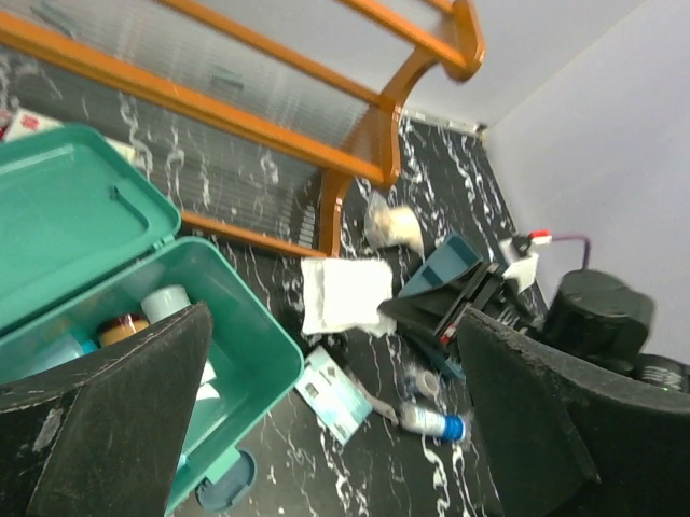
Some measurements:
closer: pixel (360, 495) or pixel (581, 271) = pixel (581, 271)
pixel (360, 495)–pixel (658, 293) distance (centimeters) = 58.9
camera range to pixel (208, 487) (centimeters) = 29.4
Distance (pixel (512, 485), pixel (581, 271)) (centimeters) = 29.8
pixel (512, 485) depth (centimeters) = 10.2
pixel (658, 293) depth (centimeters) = 69.0
